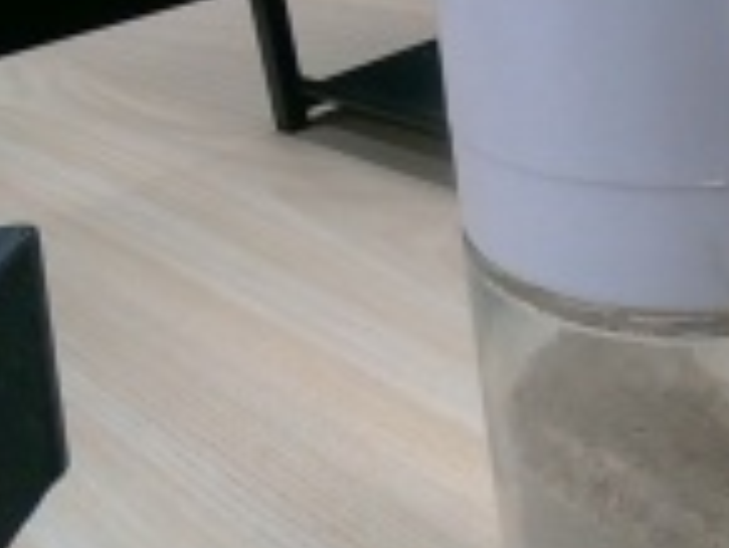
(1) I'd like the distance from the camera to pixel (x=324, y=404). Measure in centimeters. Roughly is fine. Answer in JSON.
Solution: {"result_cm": 26}
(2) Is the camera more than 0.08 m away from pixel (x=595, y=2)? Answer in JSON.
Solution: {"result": true}
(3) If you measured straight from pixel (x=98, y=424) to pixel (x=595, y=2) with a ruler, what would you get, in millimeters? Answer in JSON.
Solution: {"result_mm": 194}
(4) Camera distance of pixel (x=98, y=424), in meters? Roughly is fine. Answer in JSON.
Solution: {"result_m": 0.27}
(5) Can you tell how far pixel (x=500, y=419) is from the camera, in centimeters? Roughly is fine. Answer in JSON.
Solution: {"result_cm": 15}
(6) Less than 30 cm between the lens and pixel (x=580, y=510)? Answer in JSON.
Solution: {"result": true}
